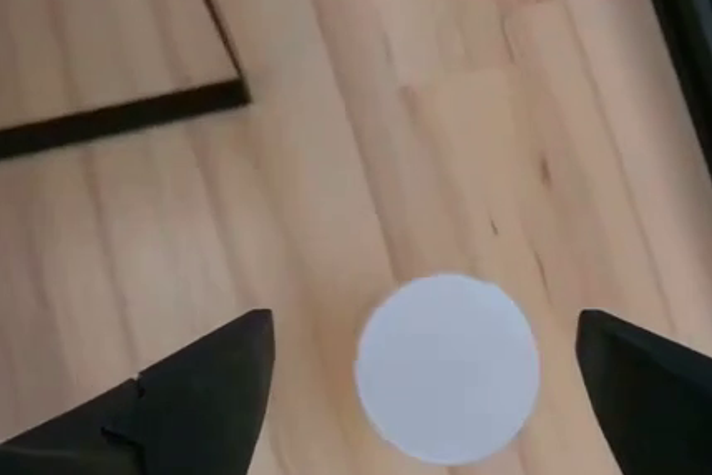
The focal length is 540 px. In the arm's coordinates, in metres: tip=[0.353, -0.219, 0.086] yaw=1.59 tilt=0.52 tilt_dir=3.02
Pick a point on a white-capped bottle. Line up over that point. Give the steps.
White-capped bottle: at (447, 369)
Spot straight below the gripper: (416, 328)
Offset right in the image ≈ 0.007 m
Offset up in the image ≈ -0.009 m
Image right, in the arm's axes = (cos(yaw), sin(yaw)) = (cos(1.59), sin(1.59)) = (-0.019, 1.000)
Image up, in the arm's axes = (-sin(yaw), cos(yaw)) = (-1.000, -0.019)
Move = offset right · image right + offset up · image up = 0.007 · (-0.019, 1.000) + (-0.009) · (-1.000, -0.019) = (0.009, 0.007) m
Goal = tip + move = (0.353, -0.219) + (0.009, 0.007) = (0.362, -0.212) m
Length of the move = √(0.009² + 0.007²) = 0.011 m
Lined up before moving (within 0.02 m)? 0.011 < 0.02, so yes
